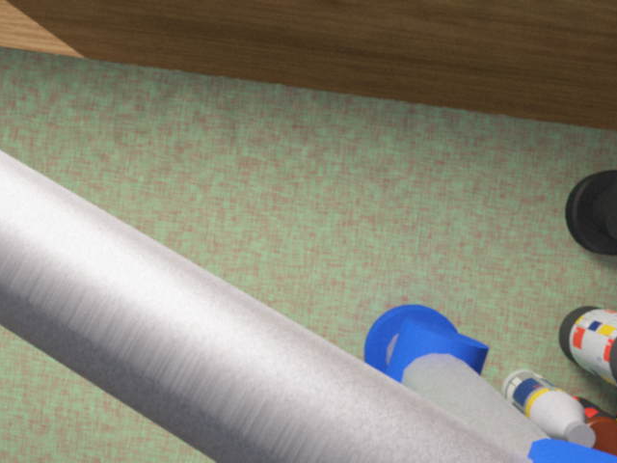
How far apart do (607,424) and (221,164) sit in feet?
2.033

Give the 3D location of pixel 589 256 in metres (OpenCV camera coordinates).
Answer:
(0.404, 0.035, 0.863)

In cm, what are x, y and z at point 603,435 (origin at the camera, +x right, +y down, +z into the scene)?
(37.5, 25.9, 76.2)

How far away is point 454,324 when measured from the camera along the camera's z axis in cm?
86.8

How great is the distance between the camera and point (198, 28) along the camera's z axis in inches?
41.01

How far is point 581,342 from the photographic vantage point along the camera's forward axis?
2.576ft

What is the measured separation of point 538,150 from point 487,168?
0.078 metres

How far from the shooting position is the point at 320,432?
10.86 inches

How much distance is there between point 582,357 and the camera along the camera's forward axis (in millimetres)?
786

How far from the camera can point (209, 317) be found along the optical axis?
0.297 meters

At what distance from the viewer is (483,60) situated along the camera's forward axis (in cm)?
98.9

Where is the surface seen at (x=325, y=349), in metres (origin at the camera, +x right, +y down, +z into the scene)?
(0.009, 0.059, 0.306)

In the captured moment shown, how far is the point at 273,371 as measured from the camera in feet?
0.940

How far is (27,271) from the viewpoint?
305mm
